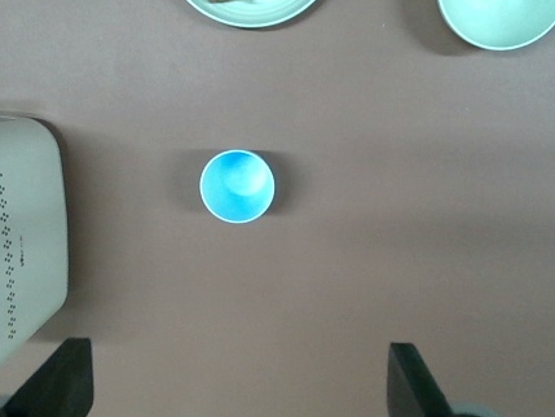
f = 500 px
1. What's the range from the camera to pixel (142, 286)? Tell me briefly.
The camera is separated from pixel (142, 286) by 63.3 centimetres.
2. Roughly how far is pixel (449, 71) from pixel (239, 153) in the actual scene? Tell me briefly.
In the real scene, pixel (449, 71) and pixel (239, 153) are separated by 25.6 centimetres, point to point.
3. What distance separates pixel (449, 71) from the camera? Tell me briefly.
In this image, the depth of pixel (449, 71) is roughly 56.4 centimetres.
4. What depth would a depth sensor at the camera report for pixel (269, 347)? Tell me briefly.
Measured from the camera, pixel (269, 347) is 64.7 centimetres away.
